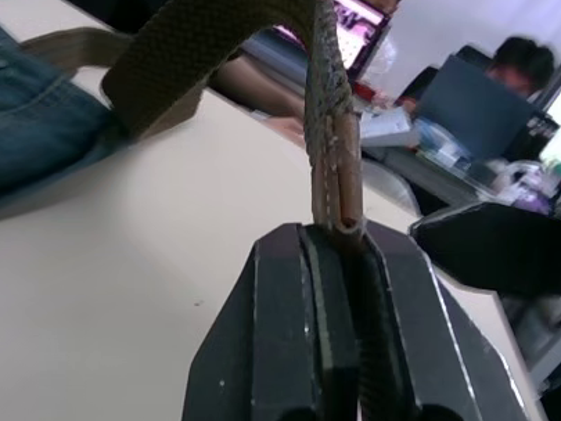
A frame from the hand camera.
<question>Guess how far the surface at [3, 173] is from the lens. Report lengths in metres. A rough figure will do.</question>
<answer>Its depth is about 0.23 m.</answer>
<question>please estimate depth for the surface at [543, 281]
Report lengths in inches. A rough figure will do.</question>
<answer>Its depth is about 7 in.</answer>
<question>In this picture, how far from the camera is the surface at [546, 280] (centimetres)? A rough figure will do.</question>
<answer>Somewhere near 18 cm.</answer>
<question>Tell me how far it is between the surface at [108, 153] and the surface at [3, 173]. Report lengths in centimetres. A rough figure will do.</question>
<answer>Looks like 8 cm.</answer>
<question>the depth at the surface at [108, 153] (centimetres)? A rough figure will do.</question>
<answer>Looks like 30 cm.</answer>
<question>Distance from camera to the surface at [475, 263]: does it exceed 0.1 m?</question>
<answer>yes</answer>
